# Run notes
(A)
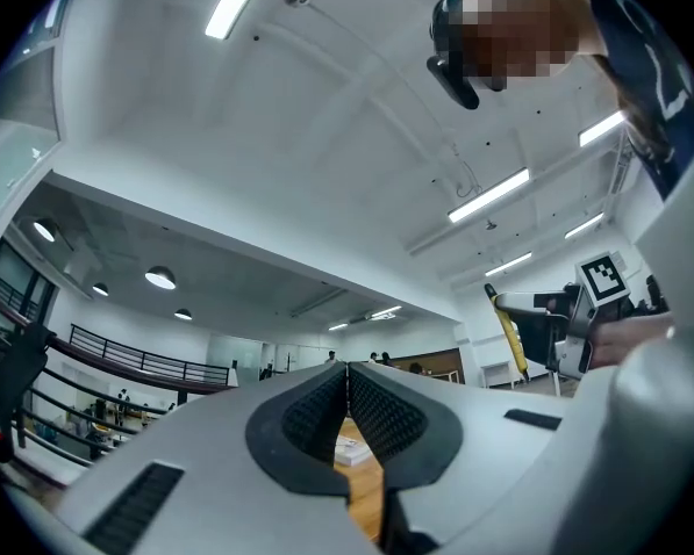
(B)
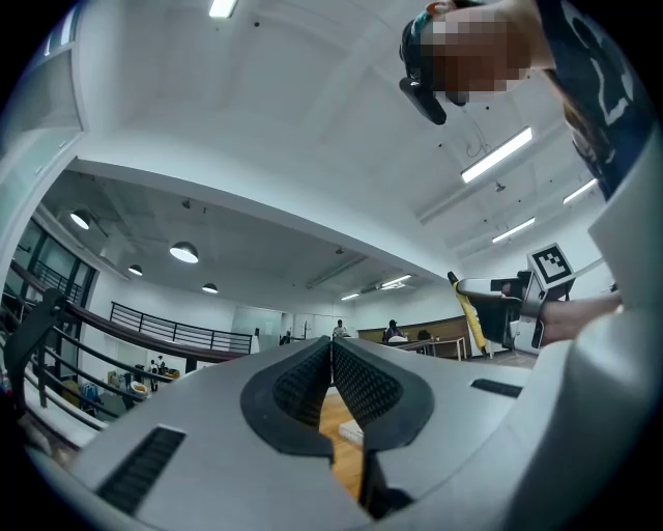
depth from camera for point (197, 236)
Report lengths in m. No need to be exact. About 3.3 meters
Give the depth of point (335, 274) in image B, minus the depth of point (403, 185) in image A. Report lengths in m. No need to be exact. 2.6 meters
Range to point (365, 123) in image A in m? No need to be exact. About 1.8 meters
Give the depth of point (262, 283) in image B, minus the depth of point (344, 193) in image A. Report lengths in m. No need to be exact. 2.7 meters
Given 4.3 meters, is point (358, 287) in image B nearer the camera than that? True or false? False
